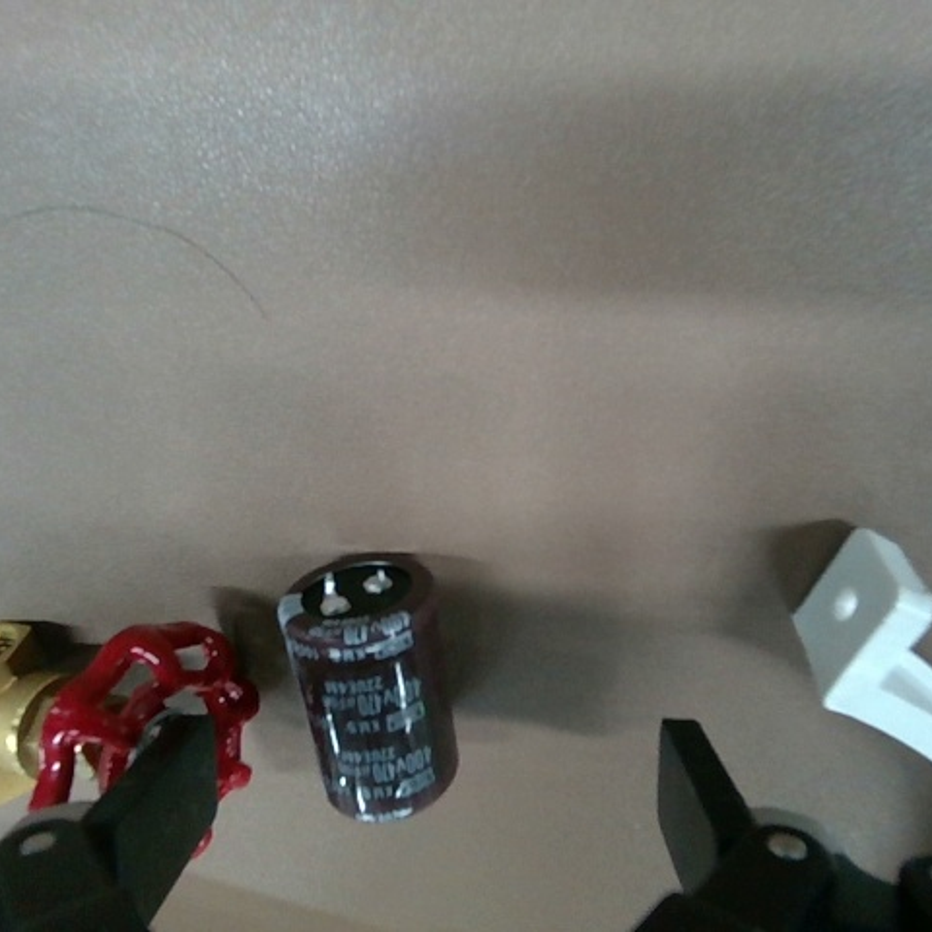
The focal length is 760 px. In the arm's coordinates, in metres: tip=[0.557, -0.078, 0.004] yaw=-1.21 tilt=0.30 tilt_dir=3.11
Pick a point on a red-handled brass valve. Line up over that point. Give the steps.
Red-handled brass valve: at (80, 711)
Where the gripper would land: (436, 758)
Error right in the image ≈ -0.058 m
Error up in the image ≈ 0.030 m
Image right, in the arm's axes = (cos(yaw), sin(yaw)) = (cos(-1.21), sin(-1.21)) = (0.353, -0.936)
Image up, in the arm's axes = (-sin(yaw), cos(yaw)) = (0.936, 0.353)
Move = error right * image right + error up * image up = -0.058 * (0.353, -0.936) + 0.030 * (0.936, 0.353) = (0.008, 0.065) m
Target = tip + move = (0.557, -0.078) + (0.008, 0.065) = (0.565, -0.013) m
Distance to move = sqrt(0.008^2 + 0.065^2) = 0.065 m
Already lined up (within 0.02 m)? 0.065 >= 0.02, so no
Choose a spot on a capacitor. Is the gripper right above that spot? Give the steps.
Capacitor: at (367, 684)
Where the gripper would land: (436, 758)
Error right in the image ≈ -0.008 m
Error up in the image ≈ 0.032 m
Image right, in the arm's axes = (cos(yaw), sin(yaw)) = (cos(-1.21), sin(-1.21)) = (0.353, -0.936)
Image up, in the arm's axes = (-sin(yaw), cos(yaw)) = (0.936, 0.353)
Move = error right * image right + error up * image up = -0.008 * (0.353, -0.936) + 0.032 * (0.936, 0.353) = (0.027, 0.019) m
Target = tip + move = (0.557, -0.078) + (0.027, 0.019) = (0.584, -0.059) m
Distance to move = sqrt(0.027^2 + 0.019^2) = 0.033 m
Lined up (within 0.02 m)? 0.033 >= 0.02, so no
